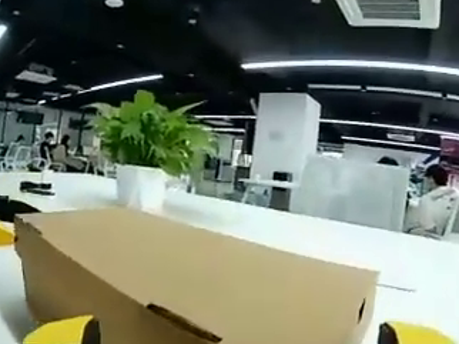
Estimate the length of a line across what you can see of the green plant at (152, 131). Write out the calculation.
Real span ≈ 17.1 cm
Opposite edges: (145, 166), (158, 105)
Span in pixels = √((158 − 145)² + (166 − 105)²) = 62 px
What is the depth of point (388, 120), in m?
5.11
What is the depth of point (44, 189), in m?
0.93
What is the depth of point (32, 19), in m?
2.93
